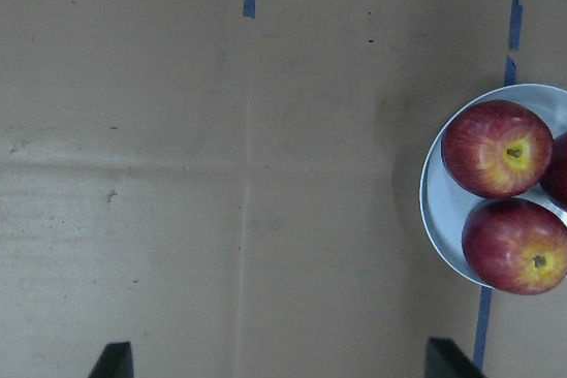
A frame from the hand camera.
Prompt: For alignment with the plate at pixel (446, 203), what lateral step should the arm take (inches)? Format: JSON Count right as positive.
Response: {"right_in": 6.7}

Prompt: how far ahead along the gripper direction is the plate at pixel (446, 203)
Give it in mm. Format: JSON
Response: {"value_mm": 272}

